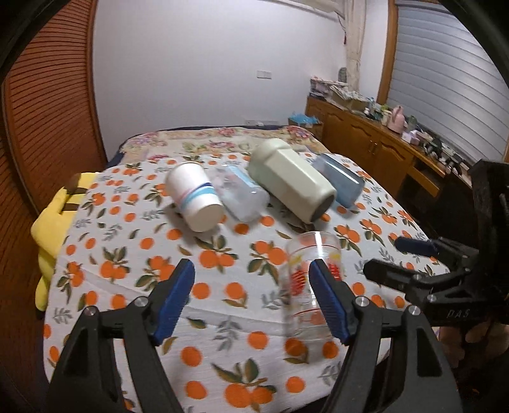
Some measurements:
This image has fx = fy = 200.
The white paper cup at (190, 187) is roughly 5.3 centimeters across.
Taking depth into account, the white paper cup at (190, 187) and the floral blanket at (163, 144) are 101.7 centimeters apart.
